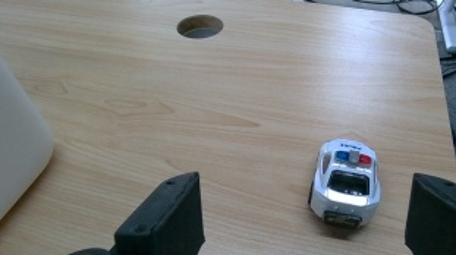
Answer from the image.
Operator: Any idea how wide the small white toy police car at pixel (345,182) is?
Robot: About 3.9 centimeters
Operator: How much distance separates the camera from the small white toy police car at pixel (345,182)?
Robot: About 18.7 centimeters
